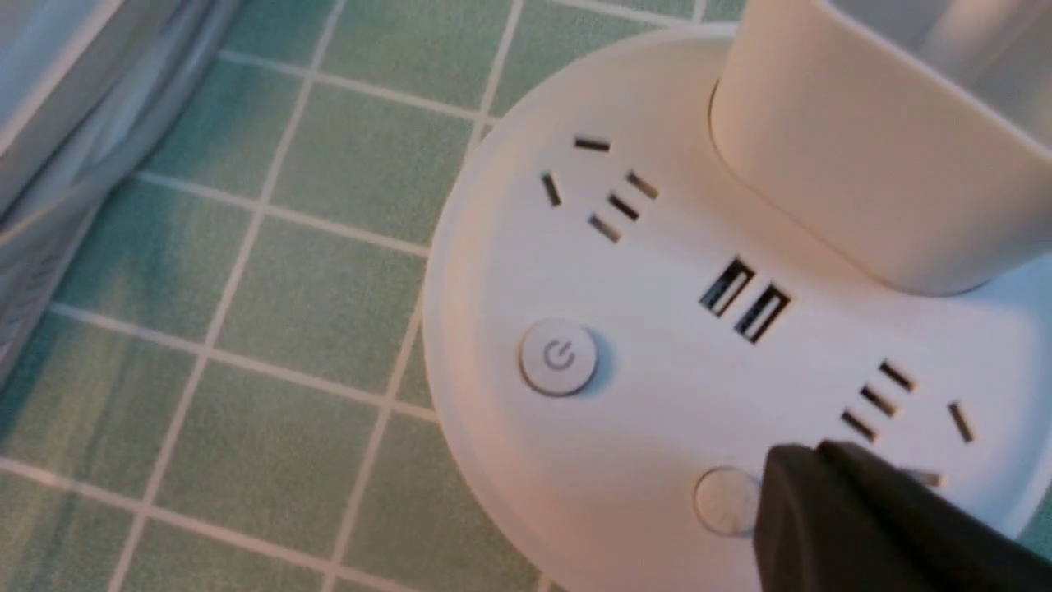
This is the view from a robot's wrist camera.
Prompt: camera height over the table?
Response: Roughly 6.9 inches.

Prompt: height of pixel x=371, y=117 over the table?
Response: Roughly 0.0 inches.

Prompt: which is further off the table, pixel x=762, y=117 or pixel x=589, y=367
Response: Pixel x=762, y=117.

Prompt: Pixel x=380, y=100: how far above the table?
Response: Roughly 0.0 inches.

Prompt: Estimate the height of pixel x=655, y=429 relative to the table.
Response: Roughly 1.1 inches.

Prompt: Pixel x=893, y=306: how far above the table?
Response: Roughly 1.1 inches.

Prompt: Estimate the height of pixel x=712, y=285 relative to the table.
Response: Roughly 1.1 inches.

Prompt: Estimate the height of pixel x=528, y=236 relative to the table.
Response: Roughly 1.1 inches.

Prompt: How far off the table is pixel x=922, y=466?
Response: Roughly 1.1 inches.

